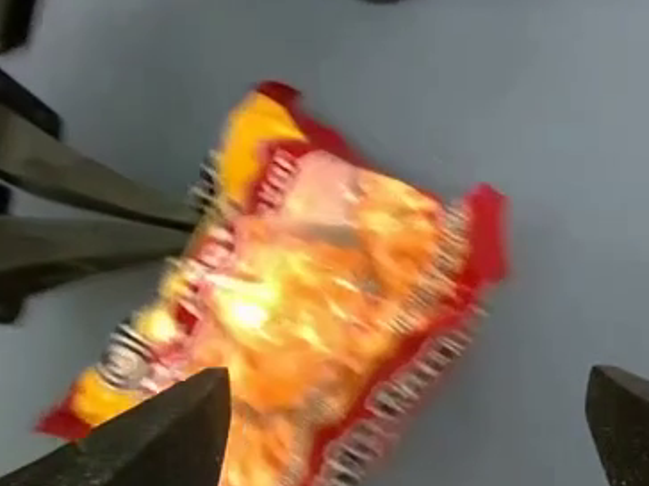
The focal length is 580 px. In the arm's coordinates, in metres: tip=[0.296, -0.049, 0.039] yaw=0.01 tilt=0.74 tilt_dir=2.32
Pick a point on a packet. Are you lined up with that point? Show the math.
Packet: at (320, 321)
Going straight down, the gripper lands at: (500, 397)
Offset right in the image ≈ -0.024 m
Offset up in the image ≈ 0.016 m
Image right, in the arm's axes = (cos(yaw), sin(yaw)) = (cos(0.01), sin(0.01)) = (1.000, 0.010)
Image up, in the arm's axes = (-sin(yaw), cos(yaw)) = (-0.010, 1.000)
Move = offset right * image right + offset up * image up = -0.024 * (1.000, 0.010) + 0.016 * (-0.010, 1.000) = (-0.024, 0.016) m
Goal = tip + move = (0.296, -0.049) + (-0.024, 0.016) = (0.272, -0.033) m
Length of the move = sqrt((-0.024)^2 + 0.016^2) = 0.029 m
Lined up (within 0.02 m)? 0.029 >= 0.02, so no
